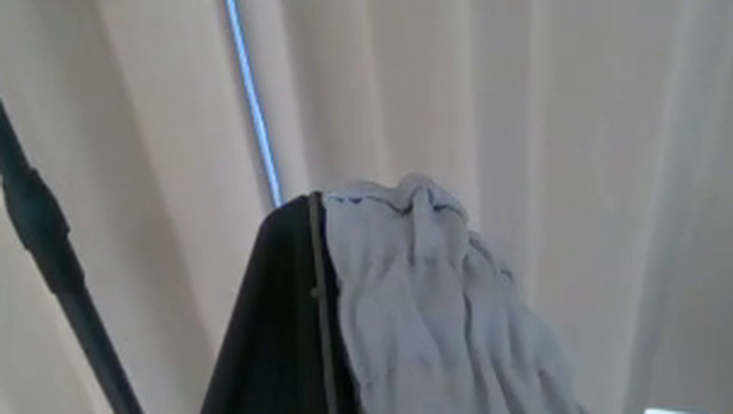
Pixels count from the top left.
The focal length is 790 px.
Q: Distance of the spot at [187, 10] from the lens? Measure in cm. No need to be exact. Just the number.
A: 67
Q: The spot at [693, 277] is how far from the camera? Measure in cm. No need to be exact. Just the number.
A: 103
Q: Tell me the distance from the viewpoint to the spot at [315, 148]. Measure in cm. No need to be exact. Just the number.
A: 77
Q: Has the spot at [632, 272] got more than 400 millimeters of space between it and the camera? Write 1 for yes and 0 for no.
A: 1
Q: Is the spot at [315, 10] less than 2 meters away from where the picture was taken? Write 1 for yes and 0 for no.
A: 1
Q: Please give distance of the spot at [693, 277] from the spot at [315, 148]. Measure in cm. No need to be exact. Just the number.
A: 55
